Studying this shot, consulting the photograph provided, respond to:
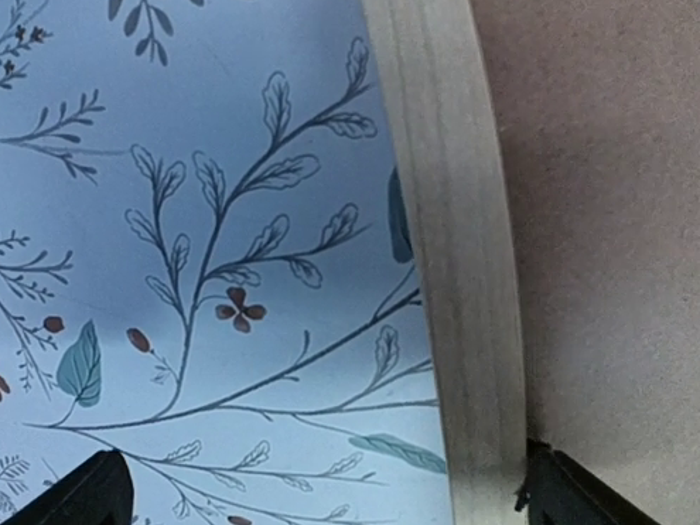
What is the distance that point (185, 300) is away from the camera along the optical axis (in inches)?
4.68

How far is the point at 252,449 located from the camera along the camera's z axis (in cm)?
13.2

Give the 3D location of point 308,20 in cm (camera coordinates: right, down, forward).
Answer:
(-0.9, -5.2, 9.5)

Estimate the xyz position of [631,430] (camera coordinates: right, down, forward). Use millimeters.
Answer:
(69, 42, 100)

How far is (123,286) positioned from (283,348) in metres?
0.046

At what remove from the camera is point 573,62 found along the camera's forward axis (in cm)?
7.8

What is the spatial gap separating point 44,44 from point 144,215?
0.056 metres

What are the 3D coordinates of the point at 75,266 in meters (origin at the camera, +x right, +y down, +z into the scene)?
(-0.076, 0.002, 0.119)

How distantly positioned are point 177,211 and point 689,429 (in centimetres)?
14.1

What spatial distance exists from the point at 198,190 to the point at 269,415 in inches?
2.51

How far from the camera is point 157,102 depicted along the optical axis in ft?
0.340

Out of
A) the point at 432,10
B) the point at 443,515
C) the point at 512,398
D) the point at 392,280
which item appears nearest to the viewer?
the point at 432,10

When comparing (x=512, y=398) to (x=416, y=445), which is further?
(x=416, y=445)

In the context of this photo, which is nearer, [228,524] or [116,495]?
[116,495]

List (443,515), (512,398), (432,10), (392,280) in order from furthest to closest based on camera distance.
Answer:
(443,515) → (392,280) → (512,398) → (432,10)

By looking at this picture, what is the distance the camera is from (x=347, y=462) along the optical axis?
5.14 inches

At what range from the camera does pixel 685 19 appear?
7.2 cm

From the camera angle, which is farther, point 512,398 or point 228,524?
point 228,524

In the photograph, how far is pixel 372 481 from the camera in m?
0.132

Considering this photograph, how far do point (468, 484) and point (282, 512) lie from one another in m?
0.070

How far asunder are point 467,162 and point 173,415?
0.109m

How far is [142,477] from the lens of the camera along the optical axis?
0.142 metres

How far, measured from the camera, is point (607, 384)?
0.317 ft
